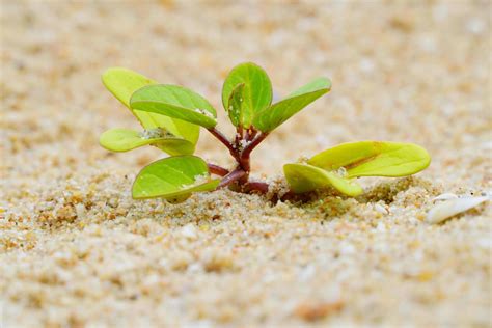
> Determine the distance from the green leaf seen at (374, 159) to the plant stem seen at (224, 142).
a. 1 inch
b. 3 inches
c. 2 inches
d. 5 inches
c
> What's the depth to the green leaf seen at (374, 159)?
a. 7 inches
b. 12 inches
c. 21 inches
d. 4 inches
b
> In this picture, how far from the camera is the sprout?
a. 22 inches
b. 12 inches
b
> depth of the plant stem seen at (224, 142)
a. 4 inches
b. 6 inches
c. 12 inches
c
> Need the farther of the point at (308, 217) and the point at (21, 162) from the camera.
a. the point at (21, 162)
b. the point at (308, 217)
a
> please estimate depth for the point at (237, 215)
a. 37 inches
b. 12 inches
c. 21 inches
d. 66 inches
b
